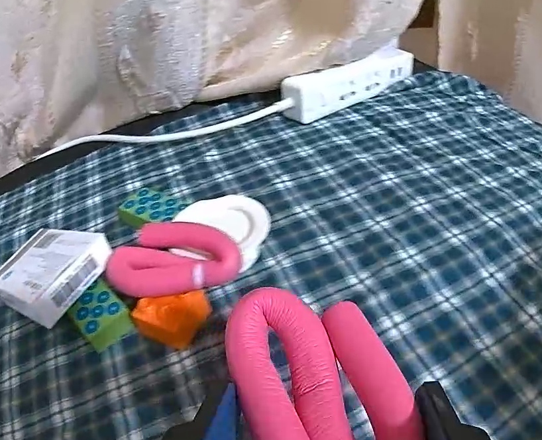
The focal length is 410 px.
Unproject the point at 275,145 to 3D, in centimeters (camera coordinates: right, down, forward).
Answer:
(0.4, -7.0, 37.7)

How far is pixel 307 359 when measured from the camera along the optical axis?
0.11 m

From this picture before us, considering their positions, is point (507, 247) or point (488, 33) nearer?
point (507, 247)

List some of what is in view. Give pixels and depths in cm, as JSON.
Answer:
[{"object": "bent pink foam curler", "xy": [317, 397], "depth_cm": 10.3}, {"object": "white power strip", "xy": [348, 87], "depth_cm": 41.9}, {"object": "orange brick", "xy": [171, 314], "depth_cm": 20.7}, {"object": "blue-and-white plaid tablecloth", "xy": [456, 205], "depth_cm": 28.3}, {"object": "white carton", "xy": [52, 274], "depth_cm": 21.4}]

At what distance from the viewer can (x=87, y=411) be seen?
18.7cm

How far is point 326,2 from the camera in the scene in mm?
382

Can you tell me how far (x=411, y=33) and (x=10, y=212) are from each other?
570 mm

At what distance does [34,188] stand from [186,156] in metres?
0.17

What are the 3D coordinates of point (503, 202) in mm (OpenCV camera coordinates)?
(179, -19, 280)

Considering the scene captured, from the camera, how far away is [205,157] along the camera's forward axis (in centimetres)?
36.9

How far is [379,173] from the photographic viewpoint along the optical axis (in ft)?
1.05

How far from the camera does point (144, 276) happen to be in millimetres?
210

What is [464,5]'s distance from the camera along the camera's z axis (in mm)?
499

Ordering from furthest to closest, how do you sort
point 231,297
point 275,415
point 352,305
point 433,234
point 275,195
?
point 275,195 → point 433,234 → point 231,297 → point 352,305 → point 275,415

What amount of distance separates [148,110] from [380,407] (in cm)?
41.0

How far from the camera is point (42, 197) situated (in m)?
0.37

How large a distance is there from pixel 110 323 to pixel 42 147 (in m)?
0.31

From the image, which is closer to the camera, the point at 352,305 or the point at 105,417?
the point at 352,305
